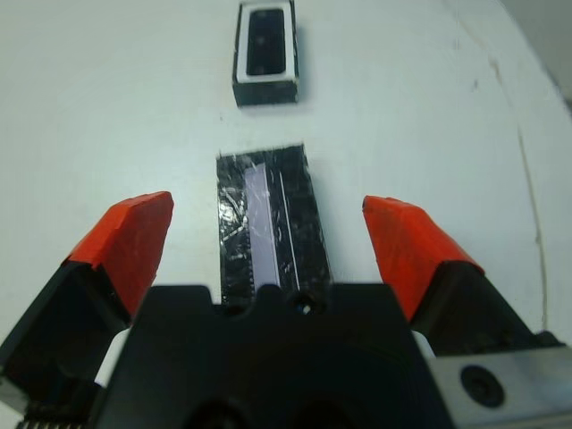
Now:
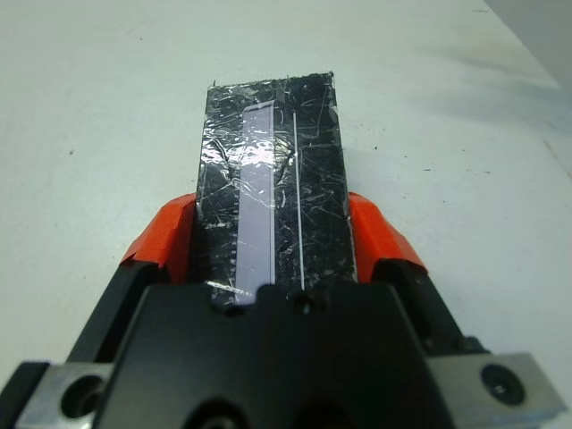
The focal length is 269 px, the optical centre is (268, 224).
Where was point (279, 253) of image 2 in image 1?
moved
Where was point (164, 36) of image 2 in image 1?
out of view
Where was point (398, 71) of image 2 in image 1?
out of view
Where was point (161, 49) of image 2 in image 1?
out of view
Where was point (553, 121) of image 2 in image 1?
out of view
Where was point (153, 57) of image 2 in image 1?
out of view
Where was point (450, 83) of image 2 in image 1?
out of view
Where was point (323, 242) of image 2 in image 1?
moved
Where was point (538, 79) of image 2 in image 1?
out of view
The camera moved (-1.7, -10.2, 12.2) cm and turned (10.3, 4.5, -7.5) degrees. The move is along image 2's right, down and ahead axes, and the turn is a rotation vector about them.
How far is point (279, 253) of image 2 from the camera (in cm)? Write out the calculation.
In image 1: it moved, so can't triangulate
Depth ≈ 10.1 cm
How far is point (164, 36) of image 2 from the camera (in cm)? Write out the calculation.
In image 1: out of view, so can't triangulate
Depth ≈ 25.4 cm
